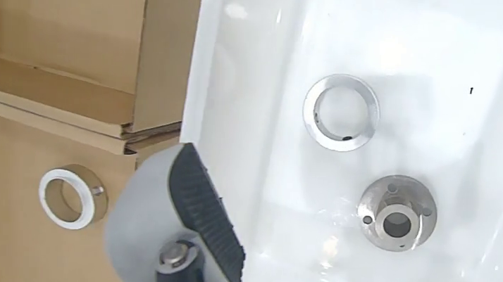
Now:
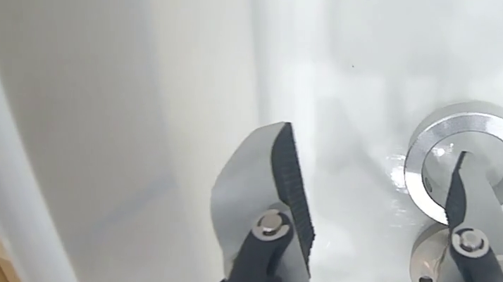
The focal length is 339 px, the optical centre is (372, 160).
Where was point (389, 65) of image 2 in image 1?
[366, 70]
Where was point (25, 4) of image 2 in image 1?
out of view
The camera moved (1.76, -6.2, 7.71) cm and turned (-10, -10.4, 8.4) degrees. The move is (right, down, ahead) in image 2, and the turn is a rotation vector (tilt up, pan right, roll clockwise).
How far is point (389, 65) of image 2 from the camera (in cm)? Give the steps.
Same point in image 1: (366, 70)
Lens distortion: small
Corrected for the turn = (366, 70) rotated by (10, 10.4, -8.4) degrees = (411, -1)
Parallax in y = -1 − 65 = -66 px
Pixels from centre = -1 − 160 = -161 px
Depth = (focal length × move down − pixels from centre × move ahead) ÷ parallax = (339 × (-6.2) − (-161) × 7.71) ÷ (-66) = (-2101.8 − (-1241.31)) ÷ (-66) = -860.49 ÷ (-66) = 13.0 cm
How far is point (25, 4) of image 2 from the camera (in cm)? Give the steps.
Same point in image 1: out of view, so can't triangulate
Depth ≈ 14.4 cm
